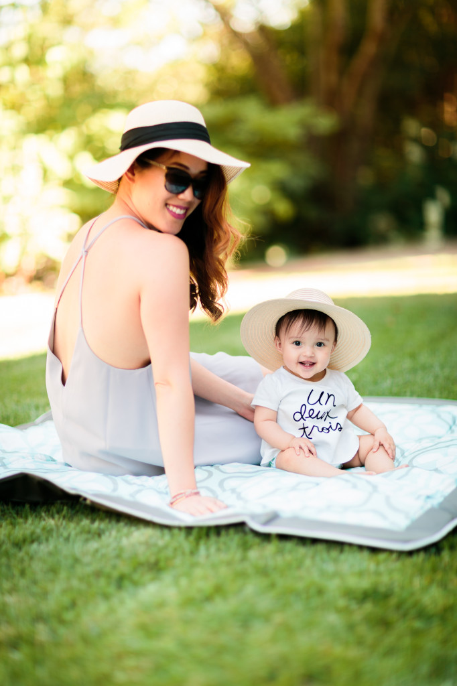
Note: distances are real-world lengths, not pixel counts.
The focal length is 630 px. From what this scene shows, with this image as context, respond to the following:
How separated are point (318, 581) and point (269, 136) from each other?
14206 mm

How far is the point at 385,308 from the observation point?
288 inches

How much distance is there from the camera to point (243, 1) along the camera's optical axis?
52.1 ft

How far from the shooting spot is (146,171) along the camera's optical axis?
2.19m

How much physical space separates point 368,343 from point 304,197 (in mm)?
14971

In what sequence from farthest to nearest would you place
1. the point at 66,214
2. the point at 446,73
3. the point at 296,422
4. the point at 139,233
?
the point at 446,73 → the point at 66,214 → the point at 296,422 → the point at 139,233

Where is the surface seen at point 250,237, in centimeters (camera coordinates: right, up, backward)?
(10, 50, -301)

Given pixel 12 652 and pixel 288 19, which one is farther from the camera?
pixel 288 19

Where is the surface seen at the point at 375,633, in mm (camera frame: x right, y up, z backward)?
(341, -673, -1468)

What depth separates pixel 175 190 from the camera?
2.19 m

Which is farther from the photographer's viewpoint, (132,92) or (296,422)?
(132,92)

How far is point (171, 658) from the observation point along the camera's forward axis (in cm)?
140

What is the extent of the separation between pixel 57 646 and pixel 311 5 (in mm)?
17581

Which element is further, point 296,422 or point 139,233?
point 296,422

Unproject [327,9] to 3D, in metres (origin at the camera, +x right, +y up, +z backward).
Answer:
(2.49, 8.41, -15.98)

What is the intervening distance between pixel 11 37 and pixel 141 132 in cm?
980

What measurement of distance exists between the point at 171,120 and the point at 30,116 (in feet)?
31.7

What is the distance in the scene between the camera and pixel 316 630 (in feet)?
4.83

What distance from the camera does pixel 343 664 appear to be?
1.37 meters

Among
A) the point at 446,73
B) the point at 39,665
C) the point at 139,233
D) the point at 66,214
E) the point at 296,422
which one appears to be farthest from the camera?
the point at 446,73

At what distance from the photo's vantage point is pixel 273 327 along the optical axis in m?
2.72

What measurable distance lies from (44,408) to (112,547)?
225 cm

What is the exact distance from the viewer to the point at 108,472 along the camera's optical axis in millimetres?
2445
